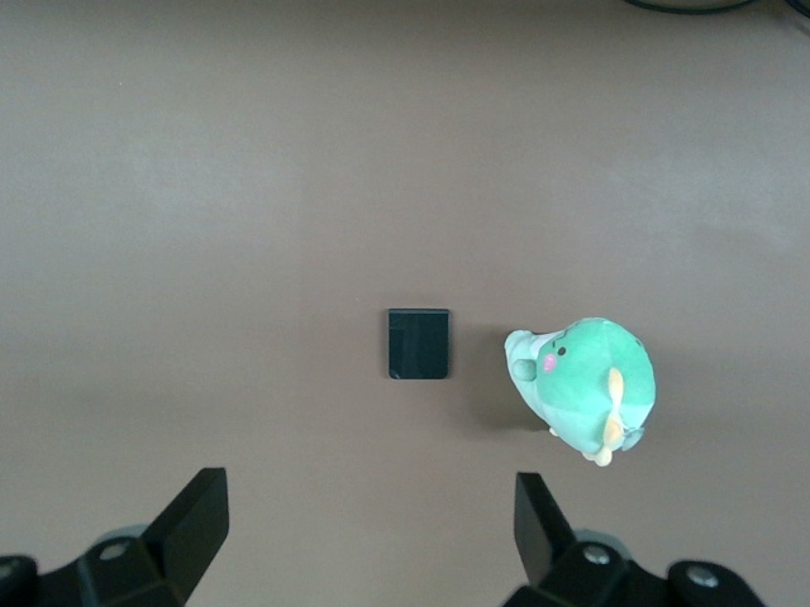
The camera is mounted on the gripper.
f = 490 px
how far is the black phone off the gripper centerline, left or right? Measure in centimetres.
Right by 2.8 centimetres
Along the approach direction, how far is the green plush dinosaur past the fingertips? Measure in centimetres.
25.4 centimetres
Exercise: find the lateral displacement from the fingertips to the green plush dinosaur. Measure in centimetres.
Right by 16.7 centimetres
